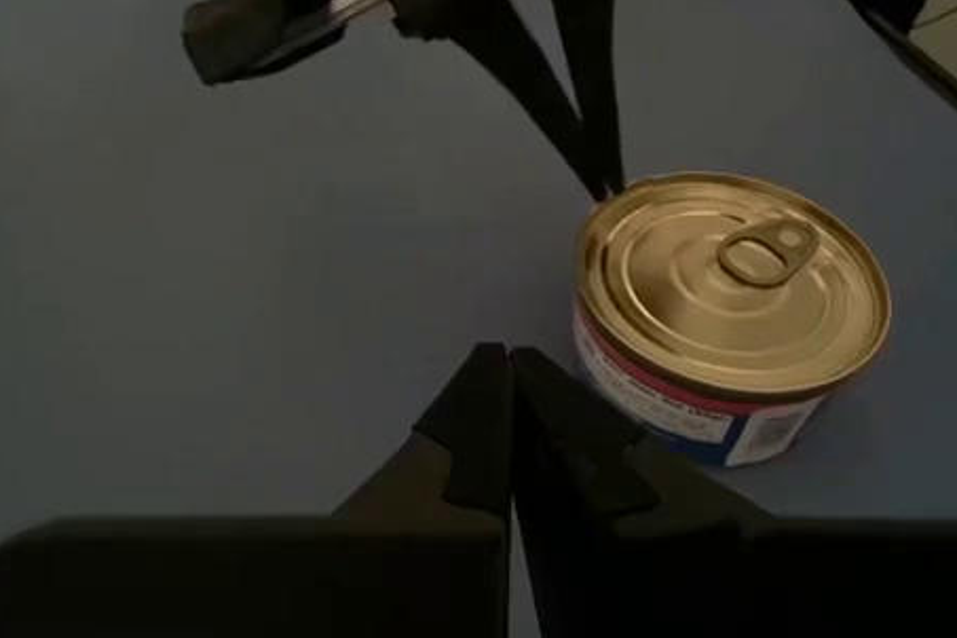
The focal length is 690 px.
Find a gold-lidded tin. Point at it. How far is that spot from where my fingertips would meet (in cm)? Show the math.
Where the fingertips would meet: at (518, 383), depth ≈ 11.0 cm
Gold-lidded tin: at (734, 301), depth ≈ 19.0 cm
Ahead = object depth − fingertip depth = 19.0 − 11.0 = 8.0 cm
Right of the fingertips ≈ 6.8 cm
Down from the fingertips ≈ -0.9 cm
Total distance = √(ahead² + right² + down²) = √(8.0² + 6.8² + (-0.9)²) = 10.5 cm
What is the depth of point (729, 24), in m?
0.38
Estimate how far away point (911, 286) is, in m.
0.24
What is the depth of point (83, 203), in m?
0.29
